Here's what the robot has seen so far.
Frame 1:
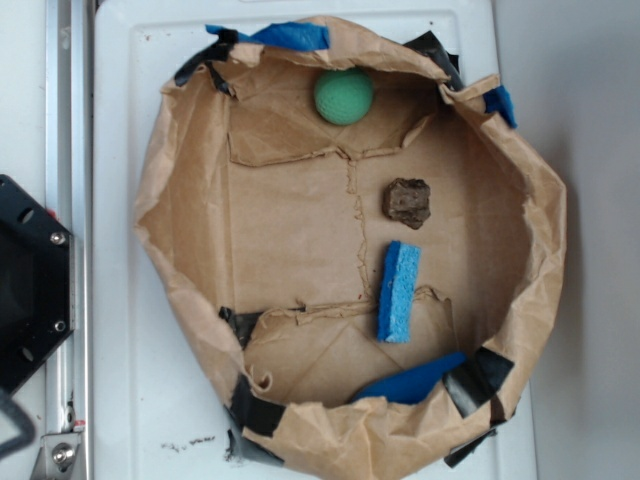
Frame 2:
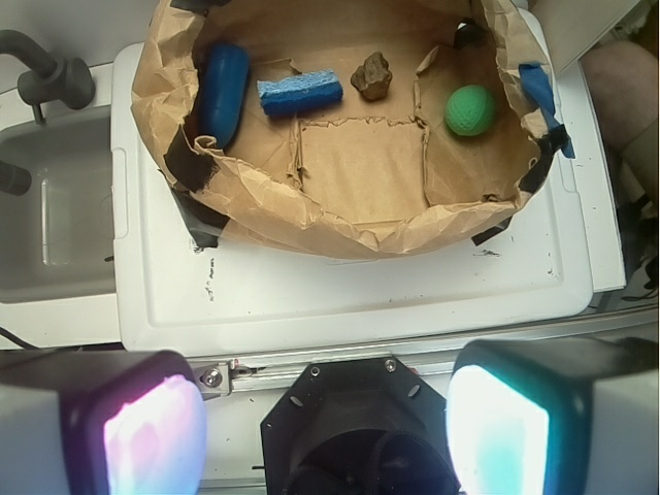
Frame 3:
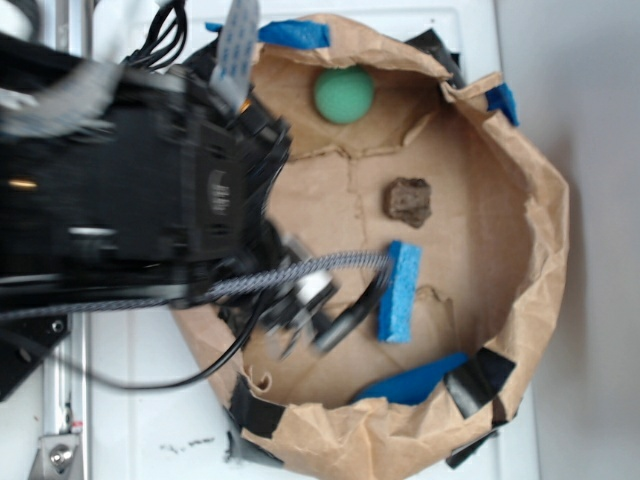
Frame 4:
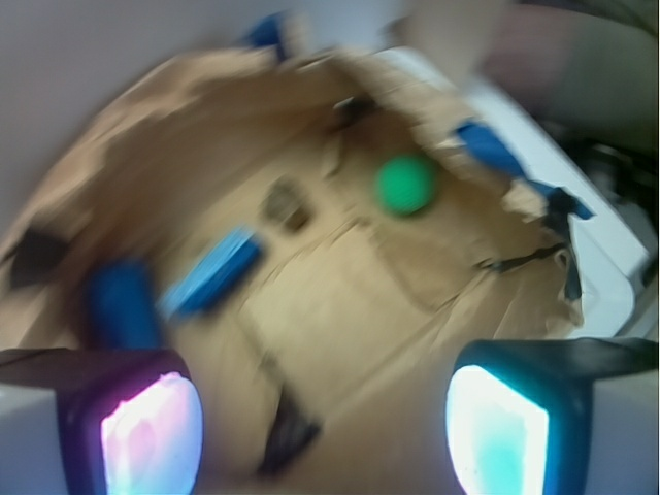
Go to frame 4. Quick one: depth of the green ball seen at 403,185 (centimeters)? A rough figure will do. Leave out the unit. 23
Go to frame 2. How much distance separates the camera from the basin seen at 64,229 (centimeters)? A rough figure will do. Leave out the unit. 36
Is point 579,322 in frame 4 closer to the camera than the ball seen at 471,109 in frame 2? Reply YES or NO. YES
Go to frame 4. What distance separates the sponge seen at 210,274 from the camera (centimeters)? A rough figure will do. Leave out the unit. 21
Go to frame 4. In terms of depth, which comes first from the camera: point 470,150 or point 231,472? point 470,150
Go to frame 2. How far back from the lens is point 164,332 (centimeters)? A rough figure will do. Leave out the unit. 28
